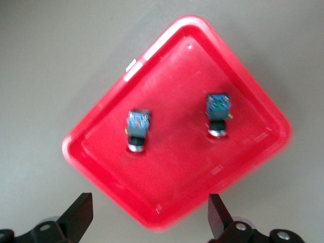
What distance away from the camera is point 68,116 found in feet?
1.190

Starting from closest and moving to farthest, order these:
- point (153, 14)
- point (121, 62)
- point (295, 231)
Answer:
point (153, 14) < point (121, 62) < point (295, 231)

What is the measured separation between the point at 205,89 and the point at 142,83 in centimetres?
10.8

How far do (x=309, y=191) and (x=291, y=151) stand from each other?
3.72 inches

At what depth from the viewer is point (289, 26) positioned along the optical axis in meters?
0.291

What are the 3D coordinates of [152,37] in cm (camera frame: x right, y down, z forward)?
(-1.8, -13.7, 31.1)

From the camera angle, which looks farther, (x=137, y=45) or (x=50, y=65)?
(x=50, y=65)

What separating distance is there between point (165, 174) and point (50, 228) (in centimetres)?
29.1

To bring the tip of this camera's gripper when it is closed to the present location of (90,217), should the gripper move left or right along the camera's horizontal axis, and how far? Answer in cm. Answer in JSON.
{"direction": "left", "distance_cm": 4.5}

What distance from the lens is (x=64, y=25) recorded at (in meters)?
0.315

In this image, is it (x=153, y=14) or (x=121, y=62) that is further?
(x=121, y=62)

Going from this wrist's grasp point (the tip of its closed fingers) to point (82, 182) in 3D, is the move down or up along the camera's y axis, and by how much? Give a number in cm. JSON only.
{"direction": "down", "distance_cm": 6.0}

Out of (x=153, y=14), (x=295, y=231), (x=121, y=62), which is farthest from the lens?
(x=295, y=231)

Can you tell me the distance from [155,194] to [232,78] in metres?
0.266

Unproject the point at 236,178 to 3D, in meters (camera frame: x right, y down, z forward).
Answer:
(0.127, 0.096, 0.341)

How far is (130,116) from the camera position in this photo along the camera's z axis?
321 millimetres

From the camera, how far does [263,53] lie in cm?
30.5

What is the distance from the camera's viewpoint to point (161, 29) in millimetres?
306

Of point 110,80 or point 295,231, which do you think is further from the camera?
point 295,231

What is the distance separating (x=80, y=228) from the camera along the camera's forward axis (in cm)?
12.8

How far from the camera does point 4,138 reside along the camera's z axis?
38.8cm

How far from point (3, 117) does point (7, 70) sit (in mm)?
93

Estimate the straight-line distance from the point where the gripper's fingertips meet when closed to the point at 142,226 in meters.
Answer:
0.314

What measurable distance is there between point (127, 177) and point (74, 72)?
221mm

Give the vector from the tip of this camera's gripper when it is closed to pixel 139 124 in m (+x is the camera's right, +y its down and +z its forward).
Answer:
(-0.030, -0.061, 0.157)

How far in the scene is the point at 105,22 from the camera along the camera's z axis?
12.16 inches

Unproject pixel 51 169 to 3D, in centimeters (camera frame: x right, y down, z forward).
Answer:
(-23.0, 9.4, 40.2)
